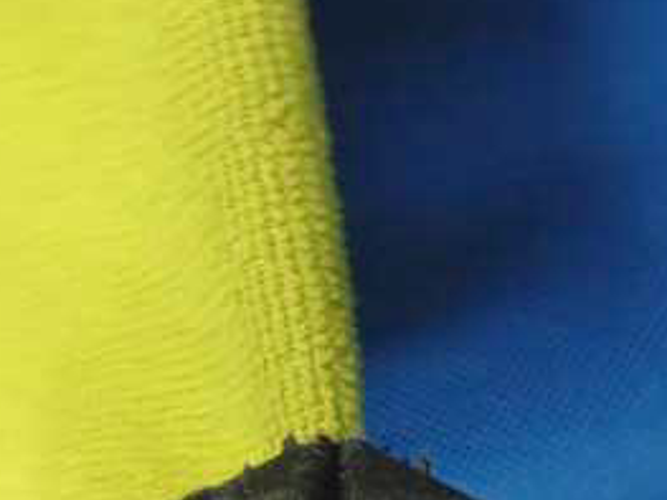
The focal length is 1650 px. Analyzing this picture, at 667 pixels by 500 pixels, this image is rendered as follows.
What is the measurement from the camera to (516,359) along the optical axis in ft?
0.765

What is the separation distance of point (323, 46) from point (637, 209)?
50 millimetres

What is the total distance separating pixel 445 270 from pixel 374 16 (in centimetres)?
3.8

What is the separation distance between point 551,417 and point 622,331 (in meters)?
0.016

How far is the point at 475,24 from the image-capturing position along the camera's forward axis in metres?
0.239

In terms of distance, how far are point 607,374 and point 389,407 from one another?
0.102 ft

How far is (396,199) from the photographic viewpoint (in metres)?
0.237

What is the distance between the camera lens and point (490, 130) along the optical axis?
237 millimetres

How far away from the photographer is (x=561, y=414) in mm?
232

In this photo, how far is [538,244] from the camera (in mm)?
235

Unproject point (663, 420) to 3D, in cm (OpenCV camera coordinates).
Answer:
(4.7, 2.4, 23.1)

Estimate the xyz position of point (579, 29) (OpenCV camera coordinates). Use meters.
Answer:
(0.035, -0.031, 0.238)

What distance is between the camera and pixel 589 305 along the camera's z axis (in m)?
0.233

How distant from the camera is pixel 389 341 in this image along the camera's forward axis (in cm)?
23.5

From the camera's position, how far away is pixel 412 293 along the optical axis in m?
0.235

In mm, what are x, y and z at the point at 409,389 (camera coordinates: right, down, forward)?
(11, 20, 234)
